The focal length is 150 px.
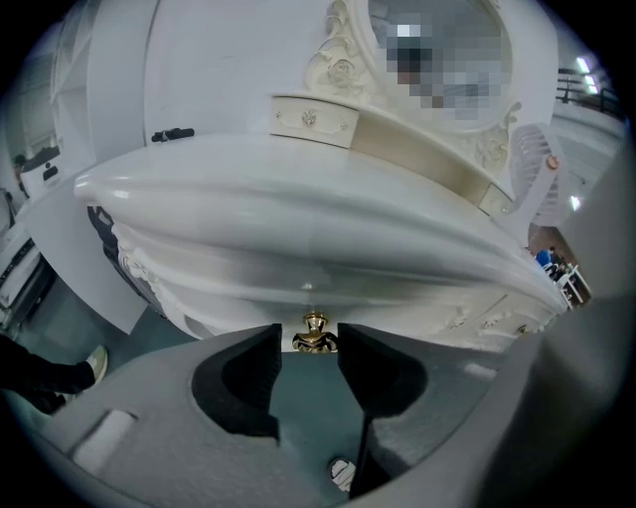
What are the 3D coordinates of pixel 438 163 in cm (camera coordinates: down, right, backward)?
(-22.6, 30.8, -28.4)

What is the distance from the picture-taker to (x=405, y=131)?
0.736 feet

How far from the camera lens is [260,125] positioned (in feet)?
0.851

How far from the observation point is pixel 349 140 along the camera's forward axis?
251mm

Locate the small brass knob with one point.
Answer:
(315, 338)

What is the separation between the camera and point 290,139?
24.9 cm

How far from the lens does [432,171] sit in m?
0.304

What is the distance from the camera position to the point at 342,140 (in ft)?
0.821

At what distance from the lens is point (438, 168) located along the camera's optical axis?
11.54 inches

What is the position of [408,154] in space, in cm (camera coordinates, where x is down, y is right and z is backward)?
(-23.9, 22.3, -29.3)

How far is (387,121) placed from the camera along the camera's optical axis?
0.215 meters
